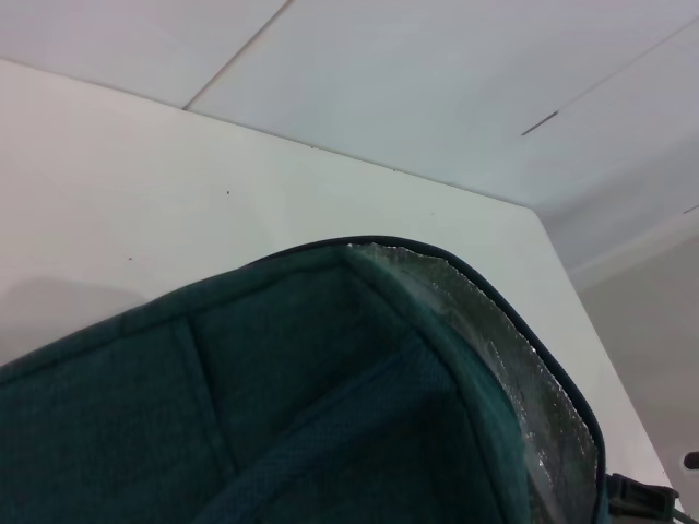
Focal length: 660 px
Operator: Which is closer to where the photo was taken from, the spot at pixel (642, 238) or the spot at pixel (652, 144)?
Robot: spot at pixel (652, 144)
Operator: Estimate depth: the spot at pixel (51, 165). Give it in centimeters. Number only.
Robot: 38.2
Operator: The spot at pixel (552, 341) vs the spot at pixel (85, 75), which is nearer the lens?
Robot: spot at pixel (85, 75)
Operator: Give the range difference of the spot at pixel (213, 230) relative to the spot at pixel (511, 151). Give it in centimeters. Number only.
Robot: -29.1
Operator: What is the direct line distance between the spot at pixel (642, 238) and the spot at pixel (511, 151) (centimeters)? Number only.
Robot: 64.3
